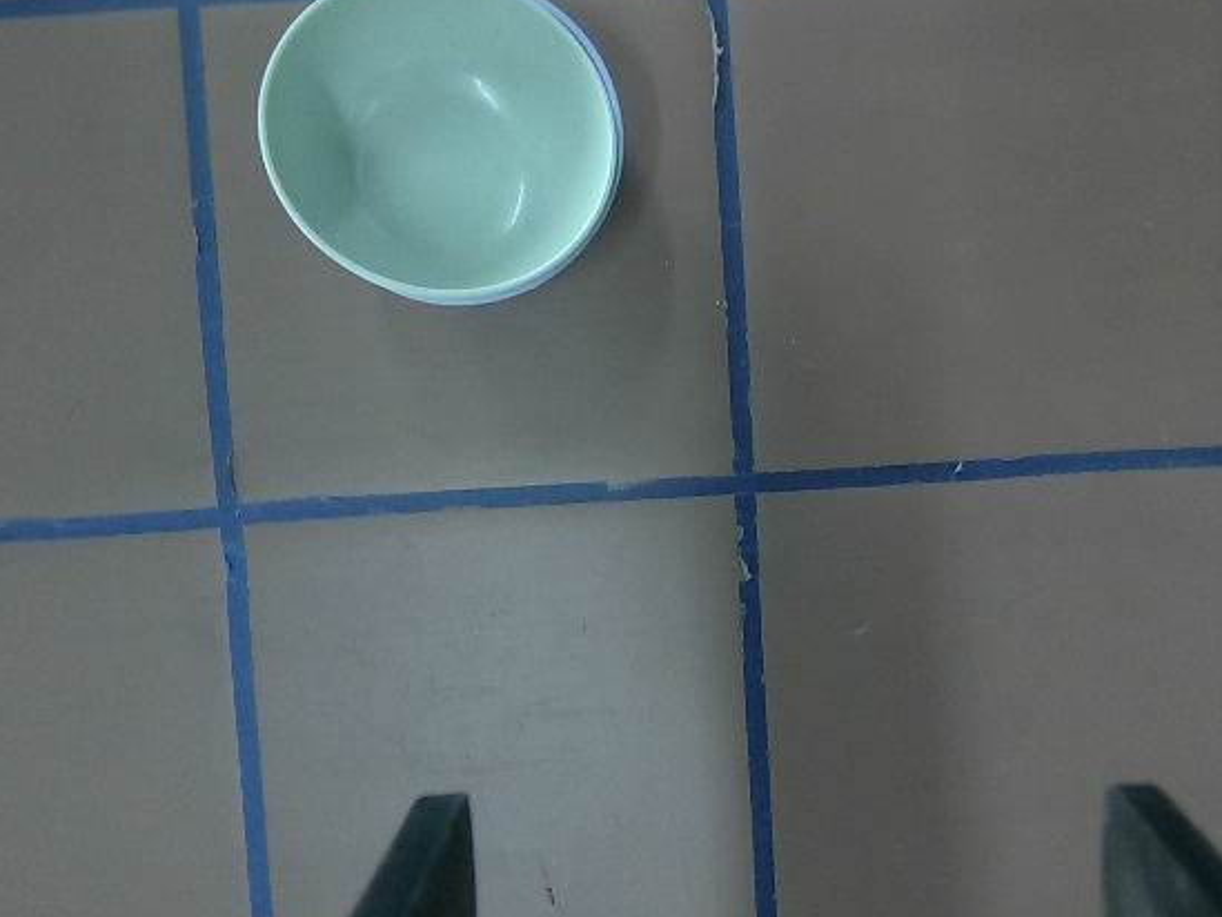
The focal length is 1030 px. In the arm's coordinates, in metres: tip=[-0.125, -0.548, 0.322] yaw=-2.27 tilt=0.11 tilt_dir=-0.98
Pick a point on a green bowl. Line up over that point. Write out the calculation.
Green bowl: pixel (444, 136)
Where the gripper would land: (712, 559)
Error right in the image ≈ -0.119 m
Error up in the image ≈ 0.197 m
Image right, in the arm's axes = (cos(yaw), sin(yaw)) = (cos(-2.27), sin(-2.27)) = (-0.644, -0.765)
Image up, in the arm's axes = (-sin(yaw), cos(yaw)) = (0.765, -0.644)
Move = error right · image right + error up · image up = -0.119 · (-0.644, -0.765) + 0.197 · (0.765, -0.644) = (0.227, -0.036) m
Target = tip + move = (-0.125, -0.548) + (0.227, -0.036) = (0.102, -0.584) m
Length of the move = √(0.227² + (-0.036)²) = 0.230 m
Lined up before the move (within 0.02 m)? 0.230 ≥ 0.02, so no
